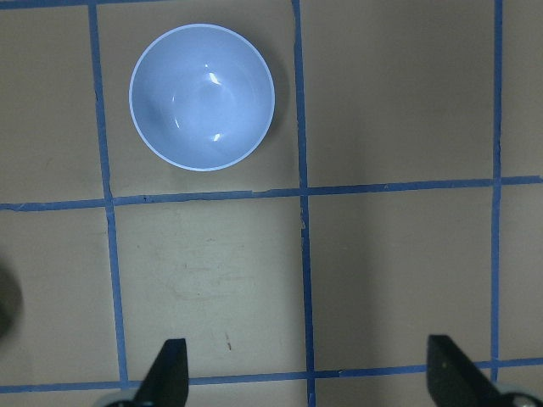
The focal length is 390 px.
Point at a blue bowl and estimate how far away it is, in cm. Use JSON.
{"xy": [202, 97], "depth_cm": 46.4}
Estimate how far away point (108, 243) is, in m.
0.49
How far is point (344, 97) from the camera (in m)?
0.48
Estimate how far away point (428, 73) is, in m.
0.47
